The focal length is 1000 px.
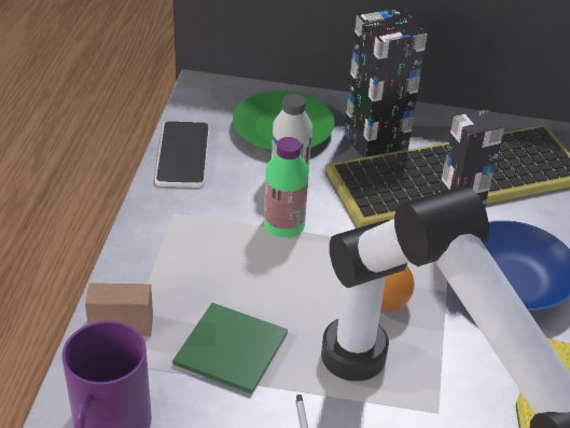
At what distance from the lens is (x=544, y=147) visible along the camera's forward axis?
4.791ft

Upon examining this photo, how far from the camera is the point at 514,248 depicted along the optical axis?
1.307 m

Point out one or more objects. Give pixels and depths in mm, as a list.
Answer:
- keyboard (421, 171): 1405 mm
- phone (183, 154): 1423 mm
- tile (231, 347): 1160 mm

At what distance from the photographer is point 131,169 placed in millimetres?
2652

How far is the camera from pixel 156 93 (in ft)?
9.565

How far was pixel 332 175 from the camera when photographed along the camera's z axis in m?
1.397

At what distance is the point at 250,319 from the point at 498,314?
0.413m

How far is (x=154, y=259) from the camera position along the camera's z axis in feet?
4.182

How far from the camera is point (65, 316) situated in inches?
88.86

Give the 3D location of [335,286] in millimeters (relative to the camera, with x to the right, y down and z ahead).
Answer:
(64, 91, 1252)

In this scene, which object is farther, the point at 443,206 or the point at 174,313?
the point at 174,313

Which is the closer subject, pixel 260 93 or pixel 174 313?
pixel 174 313

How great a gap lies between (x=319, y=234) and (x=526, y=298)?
0.921ft

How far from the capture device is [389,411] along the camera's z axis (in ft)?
3.644

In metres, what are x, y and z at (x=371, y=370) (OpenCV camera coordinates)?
(0.098, 0.178, 1.128)

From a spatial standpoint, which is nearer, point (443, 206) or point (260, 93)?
point (443, 206)

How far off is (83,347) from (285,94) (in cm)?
61.8

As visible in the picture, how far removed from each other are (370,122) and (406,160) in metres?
0.082
